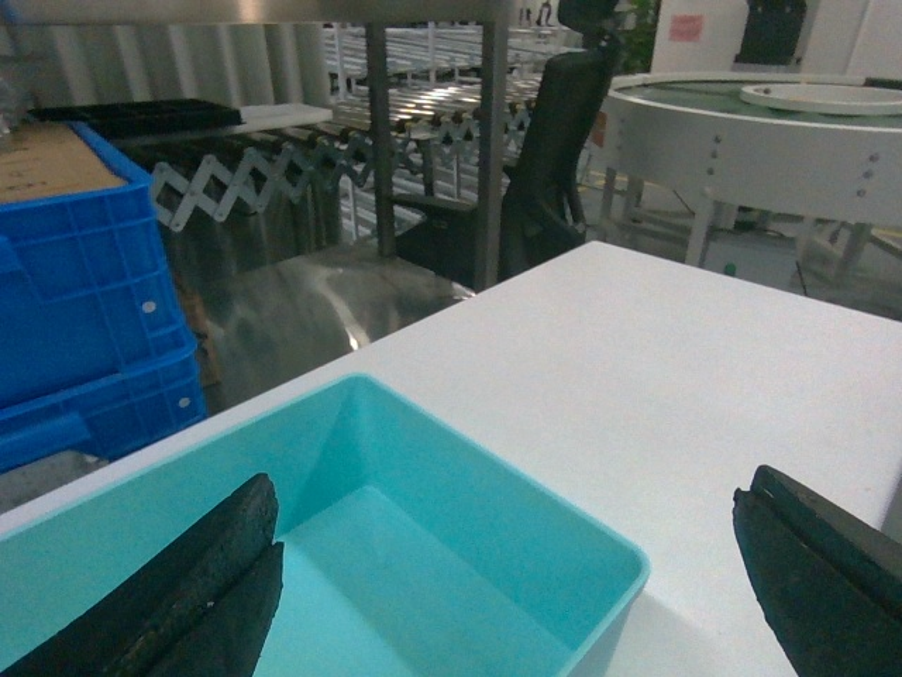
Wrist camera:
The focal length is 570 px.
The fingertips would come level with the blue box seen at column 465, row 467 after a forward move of 19 cm.
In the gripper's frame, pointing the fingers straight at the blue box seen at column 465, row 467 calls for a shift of 1 cm to the left and 16 cm down.
